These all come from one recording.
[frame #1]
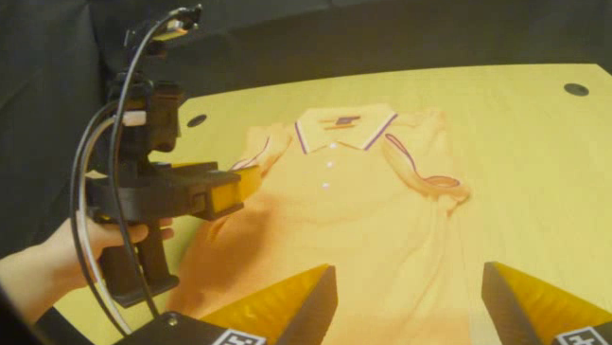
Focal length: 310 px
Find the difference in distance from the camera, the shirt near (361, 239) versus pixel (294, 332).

0.221 meters

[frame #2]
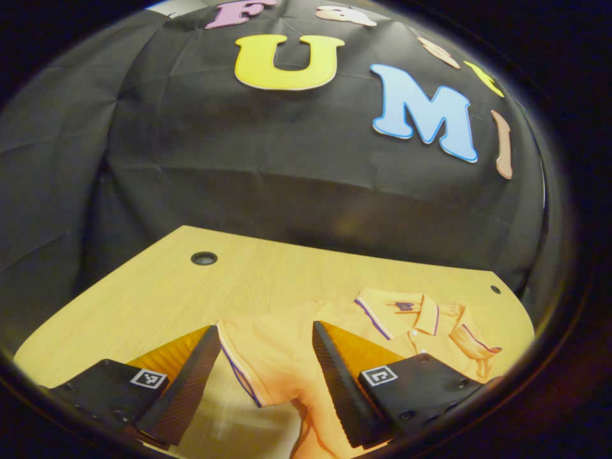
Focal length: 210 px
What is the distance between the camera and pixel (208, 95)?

0.440 meters

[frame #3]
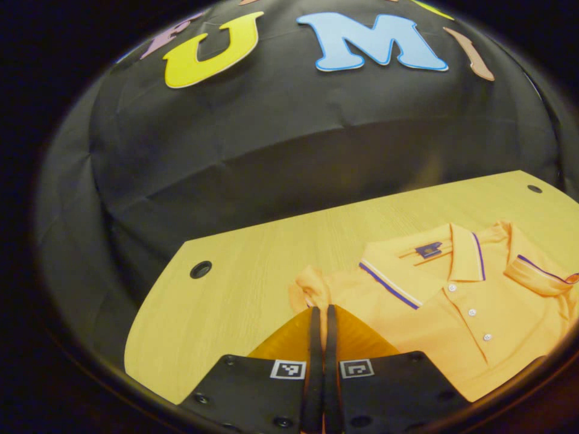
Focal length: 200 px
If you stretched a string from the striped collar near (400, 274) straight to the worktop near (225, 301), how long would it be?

0.240 meters

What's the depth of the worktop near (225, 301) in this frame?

0.247 meters

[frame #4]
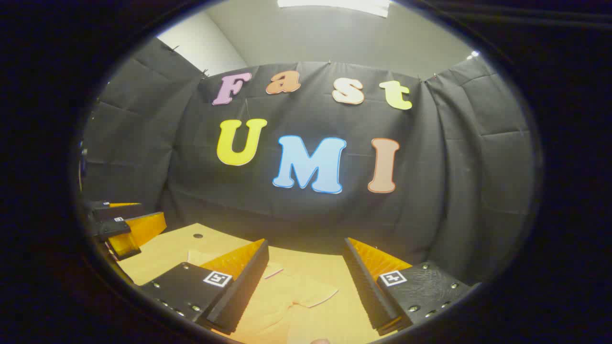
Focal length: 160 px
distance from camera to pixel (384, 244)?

0.659 meters

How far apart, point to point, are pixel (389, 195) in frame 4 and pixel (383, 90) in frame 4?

0.713 meters

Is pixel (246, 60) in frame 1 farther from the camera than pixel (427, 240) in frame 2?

yes

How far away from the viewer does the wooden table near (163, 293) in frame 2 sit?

0.255 meters

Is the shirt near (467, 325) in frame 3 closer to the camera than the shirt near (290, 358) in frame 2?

yes

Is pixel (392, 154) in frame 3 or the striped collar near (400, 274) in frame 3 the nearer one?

the striped collar near (400, 274) in frame 3

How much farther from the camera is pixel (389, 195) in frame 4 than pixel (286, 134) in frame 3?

0.266 meters

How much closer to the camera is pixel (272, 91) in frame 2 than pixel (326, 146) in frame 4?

0.286 meters

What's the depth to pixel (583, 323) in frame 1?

0.059 meters

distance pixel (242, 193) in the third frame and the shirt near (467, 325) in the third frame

0.528 meters

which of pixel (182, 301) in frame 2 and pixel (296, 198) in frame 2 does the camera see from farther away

pixel (296, 198) in frame 2

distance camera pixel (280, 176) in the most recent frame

0.752 meters

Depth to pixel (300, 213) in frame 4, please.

0.724 meters

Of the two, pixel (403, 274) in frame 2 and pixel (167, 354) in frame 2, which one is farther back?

pixel (403, 274) in frame 2

